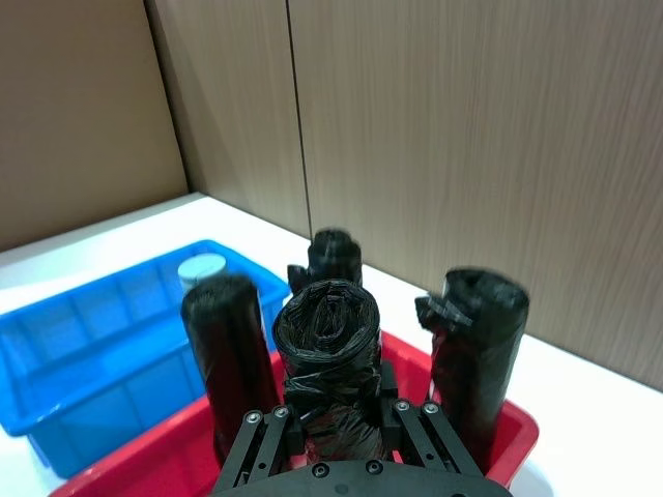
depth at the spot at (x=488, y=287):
0.22 metres
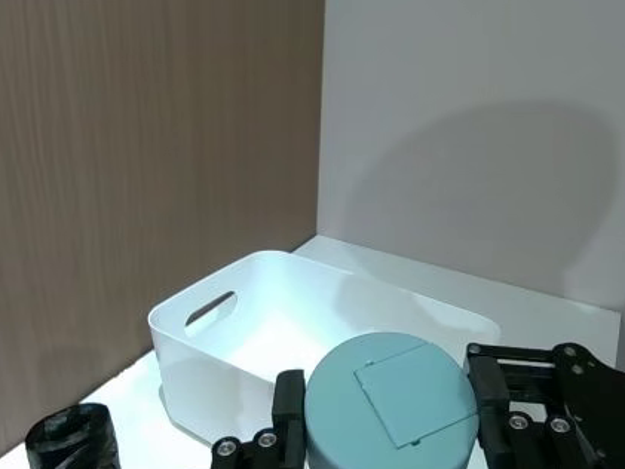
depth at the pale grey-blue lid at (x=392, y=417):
0.17 metres
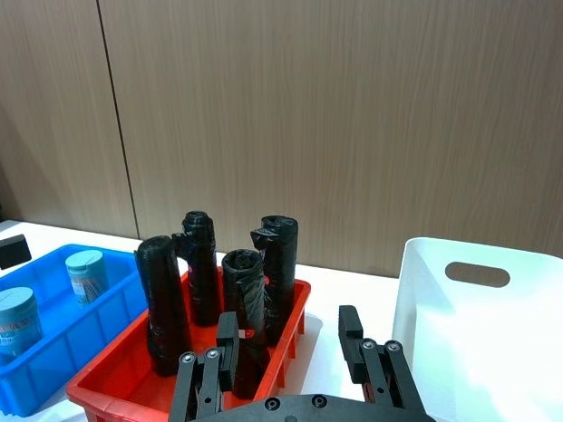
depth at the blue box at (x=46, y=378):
0.38 metres
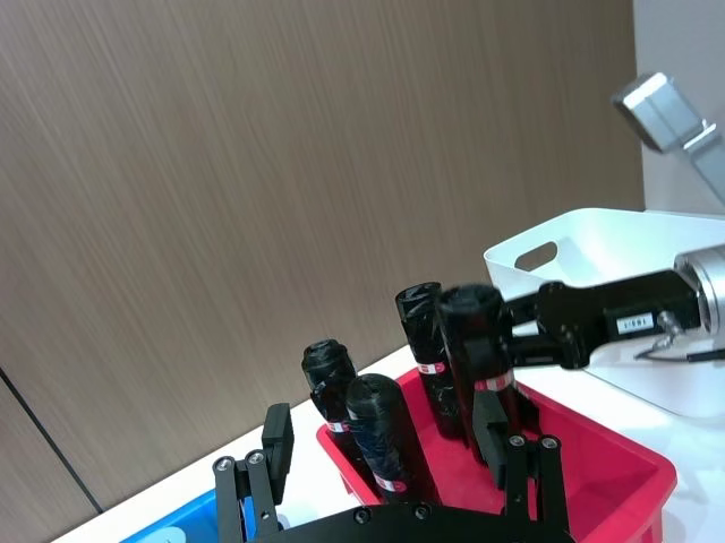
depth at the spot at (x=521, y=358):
0.30 metres
